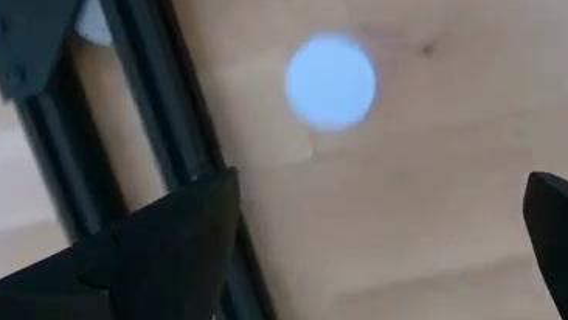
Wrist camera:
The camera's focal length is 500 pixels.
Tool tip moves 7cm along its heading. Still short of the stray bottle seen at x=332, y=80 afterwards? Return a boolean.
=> false
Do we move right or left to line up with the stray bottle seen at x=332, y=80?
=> left
